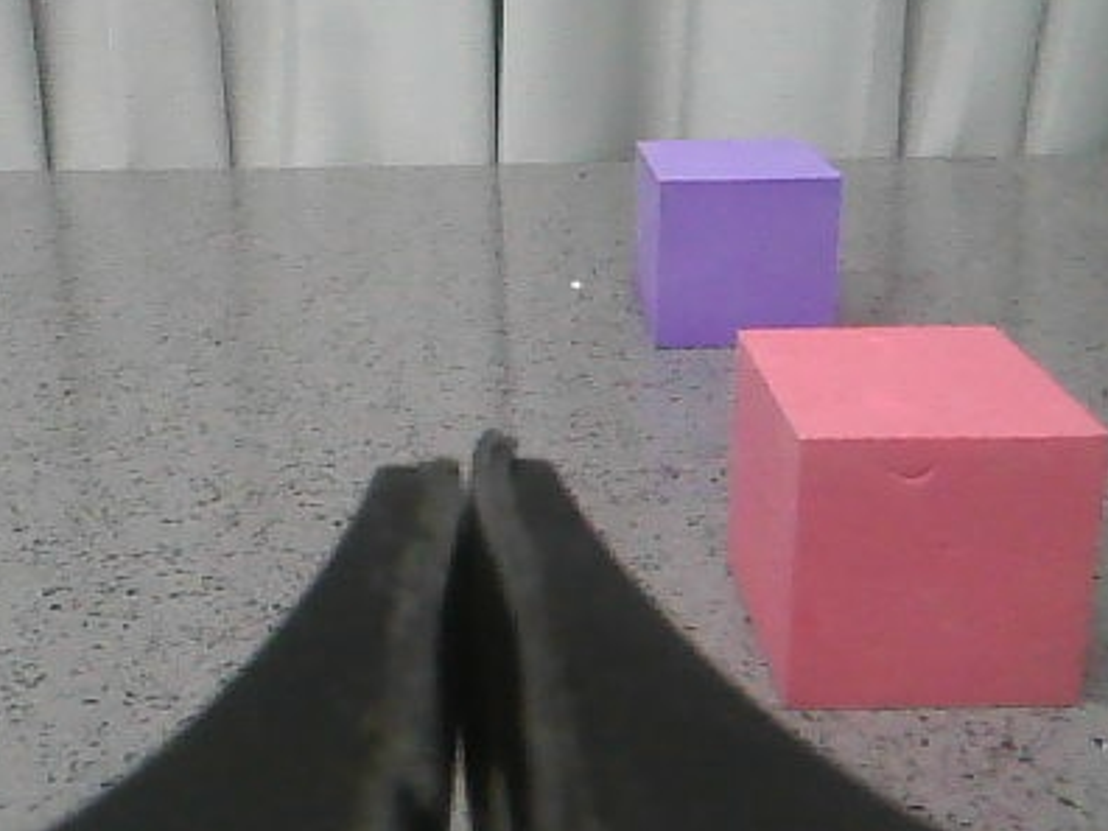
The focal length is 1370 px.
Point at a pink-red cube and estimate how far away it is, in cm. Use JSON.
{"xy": [921, 471], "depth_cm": 26.5}
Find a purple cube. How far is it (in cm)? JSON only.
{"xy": [734, 211], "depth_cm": 45.6}
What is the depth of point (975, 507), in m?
0.27
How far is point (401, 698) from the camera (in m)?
0.08
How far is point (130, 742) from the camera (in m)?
0.27
